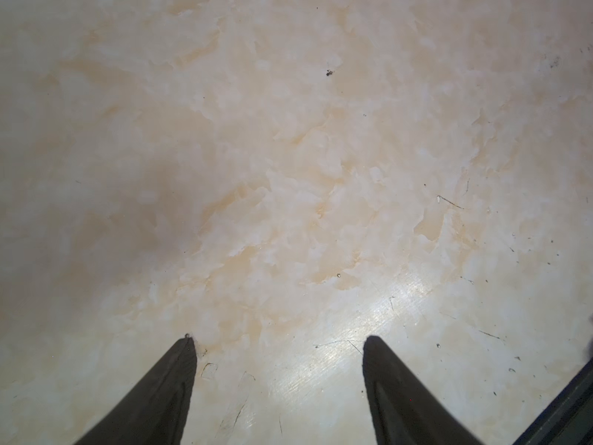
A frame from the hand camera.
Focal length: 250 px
depth at the spot at (281, 74): 26.6 centimetres
estimated depth of the spot at (281, 231): 24.6 centimetres
the spot at (310, 243) depth from viewpoint: 25.2 centimetres
distance camera to the spot at (70, 63): 21.4 centimetres
